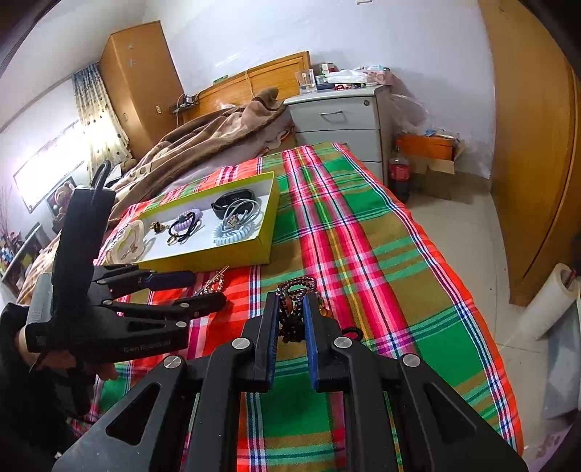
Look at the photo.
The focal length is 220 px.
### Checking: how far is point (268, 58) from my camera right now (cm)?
114.9 cm.

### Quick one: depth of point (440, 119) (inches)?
33.7 in.

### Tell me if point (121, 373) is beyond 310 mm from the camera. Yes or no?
No.

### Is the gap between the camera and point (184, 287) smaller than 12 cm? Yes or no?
No.

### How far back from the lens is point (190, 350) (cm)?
16.5 cm.

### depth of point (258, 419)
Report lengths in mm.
112 mm.

